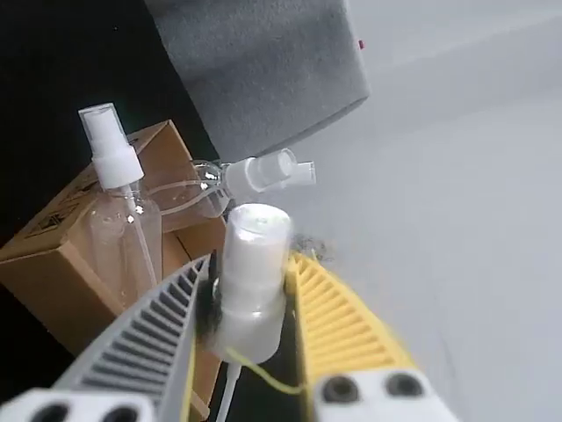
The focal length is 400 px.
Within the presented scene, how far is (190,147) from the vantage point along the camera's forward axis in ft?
1.445

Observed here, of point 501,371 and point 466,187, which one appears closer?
point 501,371

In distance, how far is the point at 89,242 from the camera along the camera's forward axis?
22.9cm

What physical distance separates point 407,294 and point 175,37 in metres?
0.728

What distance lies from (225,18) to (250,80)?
0.105m

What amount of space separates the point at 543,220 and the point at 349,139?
2.180ft

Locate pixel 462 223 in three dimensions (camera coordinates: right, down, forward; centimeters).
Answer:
(47.9, 4.1, 100.4)

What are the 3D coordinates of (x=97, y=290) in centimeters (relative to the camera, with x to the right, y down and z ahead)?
(-8.7, 4.2, 20.1)

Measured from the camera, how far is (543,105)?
1.210 meters

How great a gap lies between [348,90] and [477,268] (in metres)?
0.523

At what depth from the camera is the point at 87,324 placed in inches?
8.45

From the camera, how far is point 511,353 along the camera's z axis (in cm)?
75.7

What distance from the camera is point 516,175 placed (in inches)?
41.40

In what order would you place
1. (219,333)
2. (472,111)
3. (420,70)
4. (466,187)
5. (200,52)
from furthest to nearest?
1. (420,70)
2. (472,111)
3. (466,187)
4. (200,52)
5. (219,333)

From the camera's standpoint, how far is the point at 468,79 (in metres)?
1.407

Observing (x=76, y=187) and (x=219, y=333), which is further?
(x=76, y=187)

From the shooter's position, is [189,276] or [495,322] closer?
[189,276]

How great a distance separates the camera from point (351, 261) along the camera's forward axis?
1.064 meters

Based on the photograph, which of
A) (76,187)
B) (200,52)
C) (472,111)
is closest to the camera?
(76,187)

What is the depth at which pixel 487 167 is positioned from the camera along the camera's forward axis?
110.1 cm

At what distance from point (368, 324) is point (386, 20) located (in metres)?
2.074

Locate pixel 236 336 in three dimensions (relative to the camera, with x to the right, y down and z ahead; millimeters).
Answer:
(-10, 39, 120)

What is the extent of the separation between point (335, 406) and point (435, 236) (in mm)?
1018
